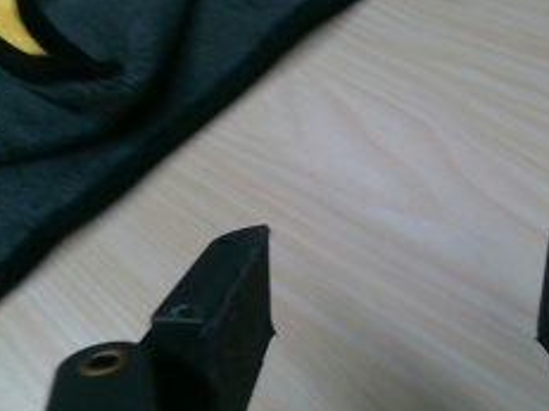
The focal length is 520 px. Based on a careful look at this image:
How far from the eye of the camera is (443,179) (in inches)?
6.47

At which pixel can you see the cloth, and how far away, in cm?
(5, 143), 20.1 cm

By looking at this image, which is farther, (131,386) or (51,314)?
(51,314)

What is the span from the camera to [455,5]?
206 mm

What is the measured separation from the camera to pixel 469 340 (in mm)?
135

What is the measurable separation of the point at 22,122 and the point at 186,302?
157 millimetres

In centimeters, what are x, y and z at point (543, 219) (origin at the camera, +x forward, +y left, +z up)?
(14.8, -8.3, -0.4)

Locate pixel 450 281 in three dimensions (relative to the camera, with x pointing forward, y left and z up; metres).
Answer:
(0.145, -0.052, -0.022)

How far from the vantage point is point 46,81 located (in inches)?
7.78

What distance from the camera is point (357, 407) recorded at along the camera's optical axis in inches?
5.26

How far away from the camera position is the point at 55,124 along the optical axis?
0.660ft

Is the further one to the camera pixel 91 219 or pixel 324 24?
pixel 324 24

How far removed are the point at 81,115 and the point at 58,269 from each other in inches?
2.25

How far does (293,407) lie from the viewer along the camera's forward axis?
0.453 ft

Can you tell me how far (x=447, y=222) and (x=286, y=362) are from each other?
0.213 feet

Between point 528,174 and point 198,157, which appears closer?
point 528,174

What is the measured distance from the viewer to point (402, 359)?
0.449 feet
